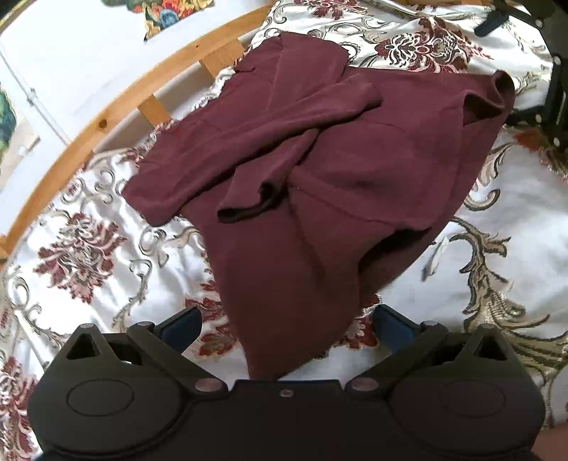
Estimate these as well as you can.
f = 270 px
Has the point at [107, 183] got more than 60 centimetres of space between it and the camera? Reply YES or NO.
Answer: NO
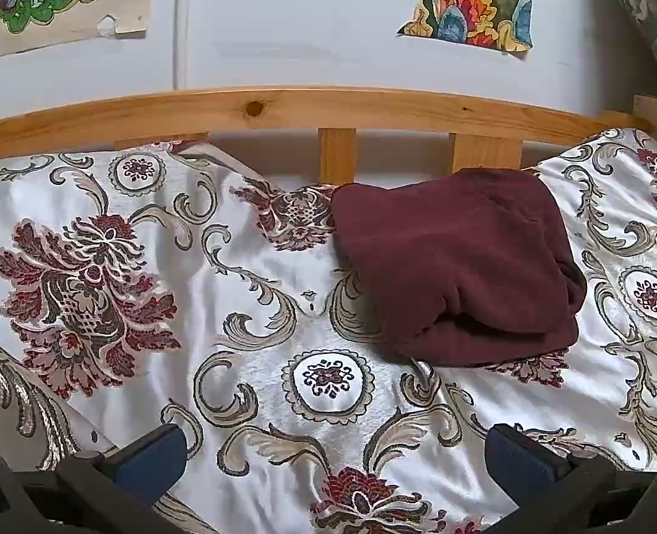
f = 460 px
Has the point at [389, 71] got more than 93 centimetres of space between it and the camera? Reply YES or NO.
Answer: NO
